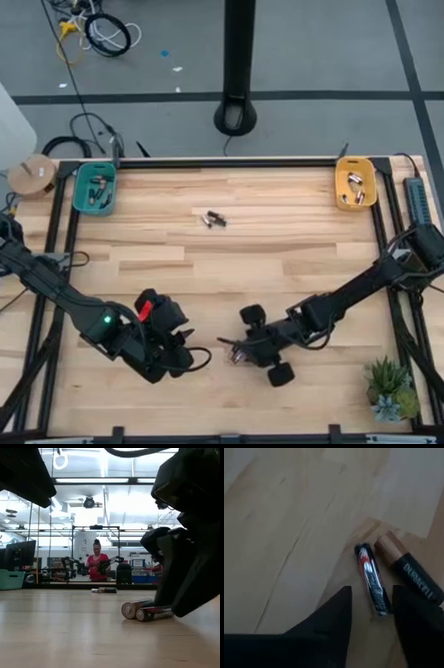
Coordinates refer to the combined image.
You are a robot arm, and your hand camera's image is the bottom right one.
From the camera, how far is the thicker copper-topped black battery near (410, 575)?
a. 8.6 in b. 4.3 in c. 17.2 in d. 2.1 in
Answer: b
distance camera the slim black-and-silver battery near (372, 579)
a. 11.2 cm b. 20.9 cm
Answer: a
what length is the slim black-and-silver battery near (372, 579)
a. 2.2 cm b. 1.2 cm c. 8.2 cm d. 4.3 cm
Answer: d
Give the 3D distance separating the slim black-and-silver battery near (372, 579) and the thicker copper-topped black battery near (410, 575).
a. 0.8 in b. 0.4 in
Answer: a
